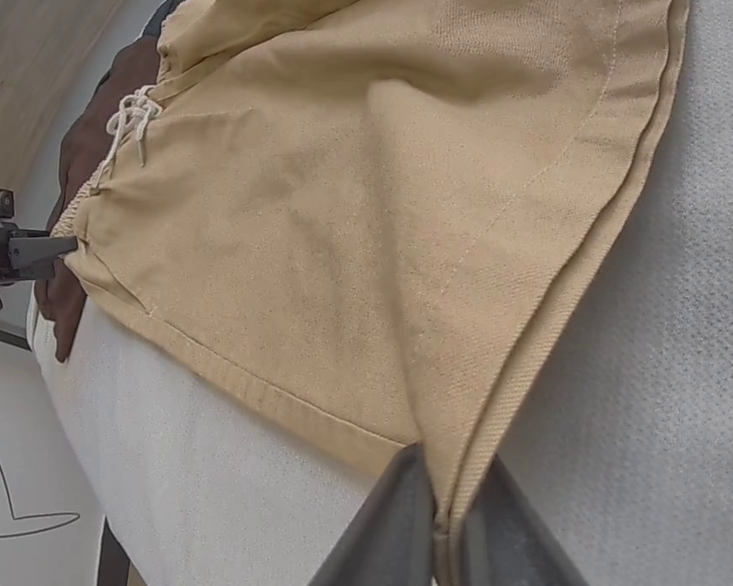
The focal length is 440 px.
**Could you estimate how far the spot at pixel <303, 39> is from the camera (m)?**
Approximately 0.194 metres.

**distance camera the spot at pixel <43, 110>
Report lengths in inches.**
31.7 inches.

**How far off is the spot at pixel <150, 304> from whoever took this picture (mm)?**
Close to 255 millimetres.

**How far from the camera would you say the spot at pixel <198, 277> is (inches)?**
It's roughly 8.9 inches from the lens.

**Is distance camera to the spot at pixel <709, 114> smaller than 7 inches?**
yes

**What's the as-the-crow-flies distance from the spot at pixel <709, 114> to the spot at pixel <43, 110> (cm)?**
Just about 112.3 centimetres.

